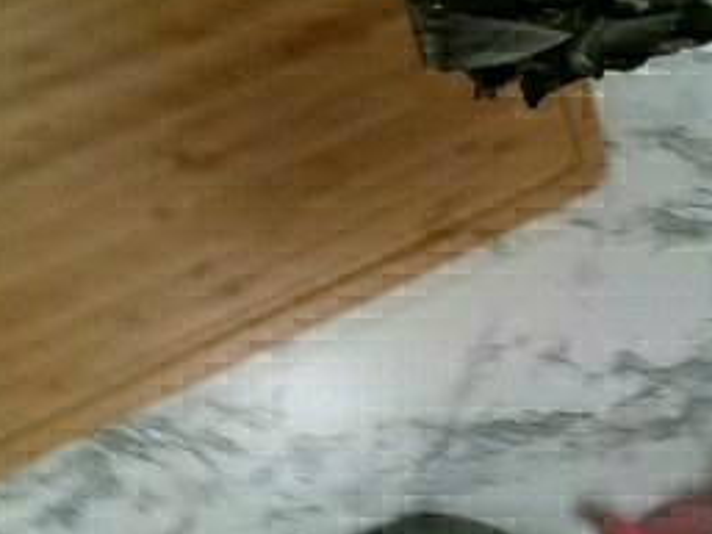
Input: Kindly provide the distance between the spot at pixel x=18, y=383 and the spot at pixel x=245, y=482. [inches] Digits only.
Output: 4.8
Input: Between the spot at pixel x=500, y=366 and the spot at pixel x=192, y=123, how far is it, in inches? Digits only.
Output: 8.1
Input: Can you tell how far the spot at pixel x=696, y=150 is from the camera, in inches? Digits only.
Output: 18.9
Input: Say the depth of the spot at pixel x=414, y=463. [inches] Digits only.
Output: 17.8
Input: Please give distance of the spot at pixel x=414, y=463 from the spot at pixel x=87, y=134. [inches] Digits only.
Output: 9.4
